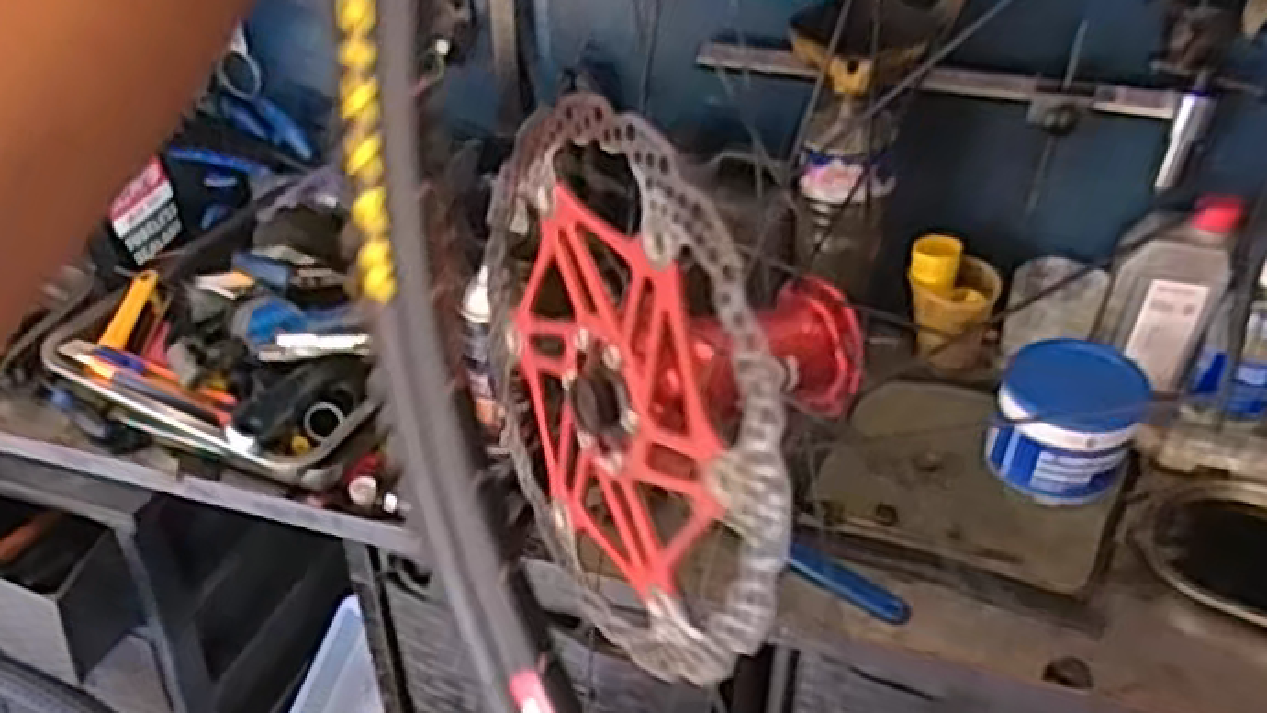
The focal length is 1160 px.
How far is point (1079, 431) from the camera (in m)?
0.882
